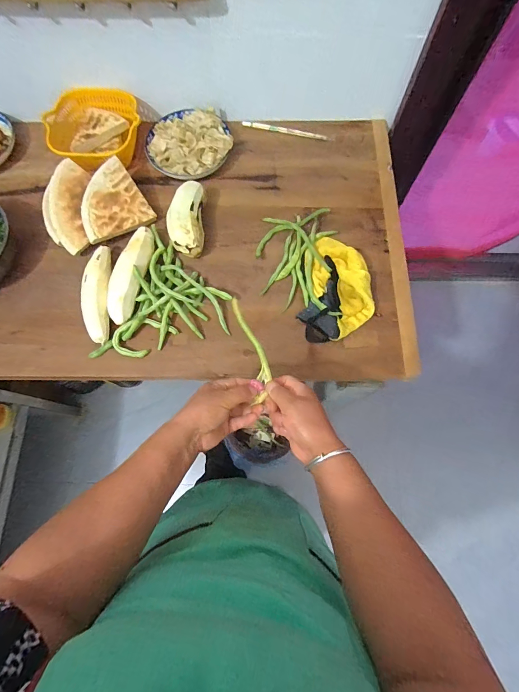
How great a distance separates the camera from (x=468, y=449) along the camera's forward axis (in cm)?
124.2

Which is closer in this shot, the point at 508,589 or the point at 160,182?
the point at 160,182

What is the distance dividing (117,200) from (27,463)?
3.008ft

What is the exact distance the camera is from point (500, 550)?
43.79 inches

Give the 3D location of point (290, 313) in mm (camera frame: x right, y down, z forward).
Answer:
(56, -58, 605)

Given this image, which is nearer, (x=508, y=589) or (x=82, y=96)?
(x=82, y=96)

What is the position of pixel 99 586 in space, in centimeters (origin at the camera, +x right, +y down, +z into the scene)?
(-13.7, 20.5, 28.5)

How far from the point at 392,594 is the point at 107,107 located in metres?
0.932

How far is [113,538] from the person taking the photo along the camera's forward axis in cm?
30.0

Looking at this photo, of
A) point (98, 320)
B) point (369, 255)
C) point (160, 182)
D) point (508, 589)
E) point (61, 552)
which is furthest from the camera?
point (508, 589)

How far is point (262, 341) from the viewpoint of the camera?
1.945ft

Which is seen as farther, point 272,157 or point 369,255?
point 272,157

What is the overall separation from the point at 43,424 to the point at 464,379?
1501 millimetres

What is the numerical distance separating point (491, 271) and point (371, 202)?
1.152 m

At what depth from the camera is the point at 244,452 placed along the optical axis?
3.246ft

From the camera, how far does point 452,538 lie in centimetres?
117.3

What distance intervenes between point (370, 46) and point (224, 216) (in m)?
0.429

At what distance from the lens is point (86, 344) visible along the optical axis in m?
0.586

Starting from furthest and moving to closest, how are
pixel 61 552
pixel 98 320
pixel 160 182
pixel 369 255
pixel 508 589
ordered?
pixel 508 589 → pixel 160 182 → pixel 369 255 → pixel 98 320 → pixel 61 552

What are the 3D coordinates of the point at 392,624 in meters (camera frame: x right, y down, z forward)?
(0.108, 0.226, 0.271)

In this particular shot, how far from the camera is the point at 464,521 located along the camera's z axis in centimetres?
117.2

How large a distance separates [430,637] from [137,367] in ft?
1.672

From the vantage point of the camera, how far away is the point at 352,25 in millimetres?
632
